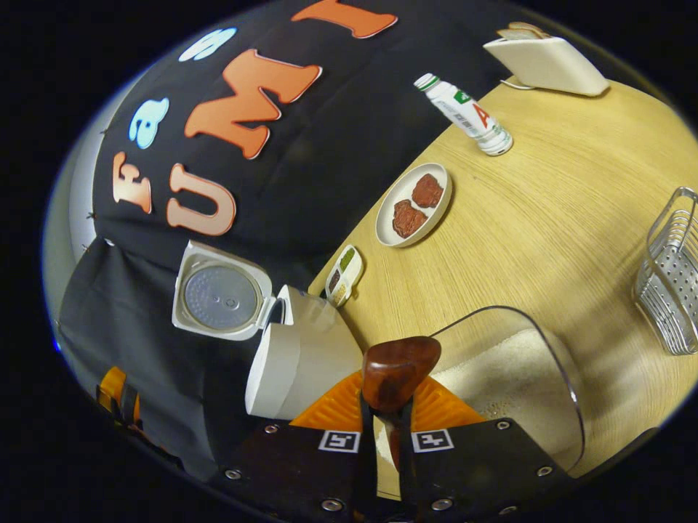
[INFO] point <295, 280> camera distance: 107.6 cm
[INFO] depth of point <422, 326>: 30.2 cm
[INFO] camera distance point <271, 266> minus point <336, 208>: 22.9 cm
